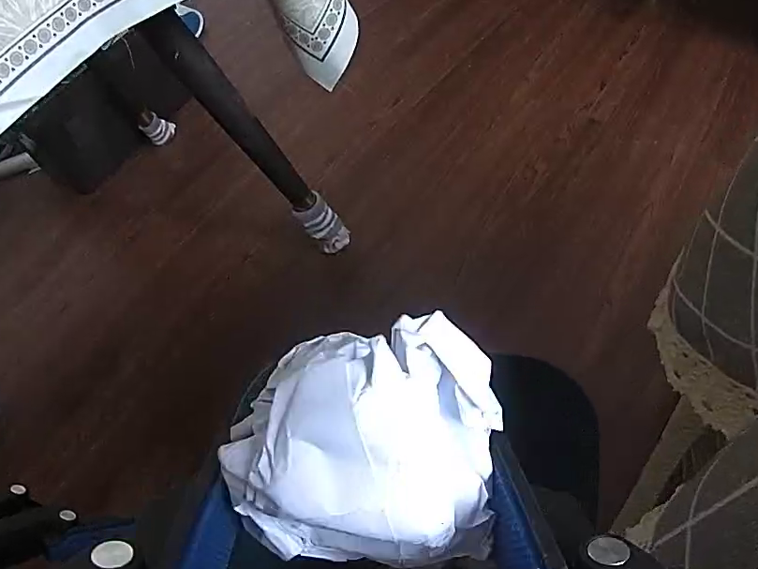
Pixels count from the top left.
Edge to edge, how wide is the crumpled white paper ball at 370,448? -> around 2.0 inches
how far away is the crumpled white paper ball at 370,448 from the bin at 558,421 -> around 10.3 inches
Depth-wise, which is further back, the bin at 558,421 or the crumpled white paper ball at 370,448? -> the bin
